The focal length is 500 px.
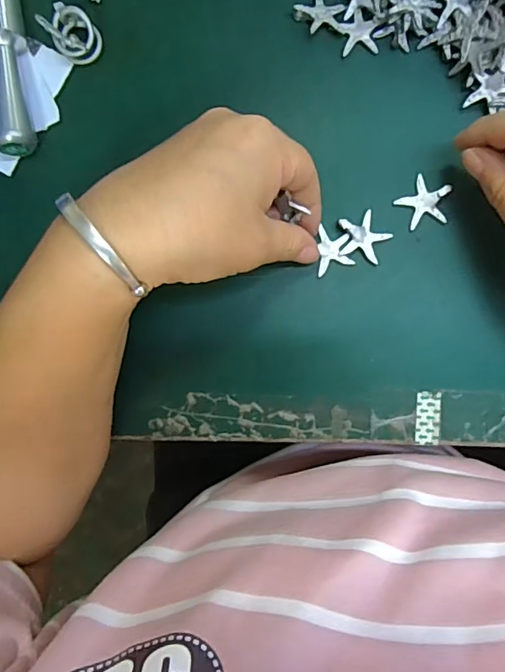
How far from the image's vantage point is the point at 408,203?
27.0cm

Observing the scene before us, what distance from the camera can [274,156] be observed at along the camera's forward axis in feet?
0.664

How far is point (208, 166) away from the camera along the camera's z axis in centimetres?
19.2

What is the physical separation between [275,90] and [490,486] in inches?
9.40

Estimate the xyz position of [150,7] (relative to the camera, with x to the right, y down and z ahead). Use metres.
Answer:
(-0.057, -0.186, 0.275)

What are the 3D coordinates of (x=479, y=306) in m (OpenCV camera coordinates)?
(0.123, -0.016, 0.270)

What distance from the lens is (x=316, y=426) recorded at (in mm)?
273

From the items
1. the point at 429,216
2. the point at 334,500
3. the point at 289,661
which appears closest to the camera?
the point at 289,661

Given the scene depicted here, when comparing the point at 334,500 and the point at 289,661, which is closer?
the point at 289,661

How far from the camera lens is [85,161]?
283 mm

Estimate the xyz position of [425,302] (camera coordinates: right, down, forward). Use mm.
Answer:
(95, -19, 272)

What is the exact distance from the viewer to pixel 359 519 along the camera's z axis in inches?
9.02

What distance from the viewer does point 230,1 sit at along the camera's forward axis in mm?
274

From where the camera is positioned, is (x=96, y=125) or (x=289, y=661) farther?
(x=96, y=125)

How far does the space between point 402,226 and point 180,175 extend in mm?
135

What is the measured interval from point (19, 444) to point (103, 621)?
0.250 ft

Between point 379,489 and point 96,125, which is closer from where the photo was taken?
point 379,489

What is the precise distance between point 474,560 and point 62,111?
11.92 inches

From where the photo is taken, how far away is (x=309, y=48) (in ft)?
0.896

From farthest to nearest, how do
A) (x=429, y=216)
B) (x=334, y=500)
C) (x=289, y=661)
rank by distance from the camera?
(x=429, y=216), (x=334, y=500), (x=289, y=661)

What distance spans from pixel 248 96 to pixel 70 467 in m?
0.217

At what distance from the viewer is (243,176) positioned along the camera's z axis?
19.5 cm

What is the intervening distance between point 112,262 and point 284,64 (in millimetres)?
170
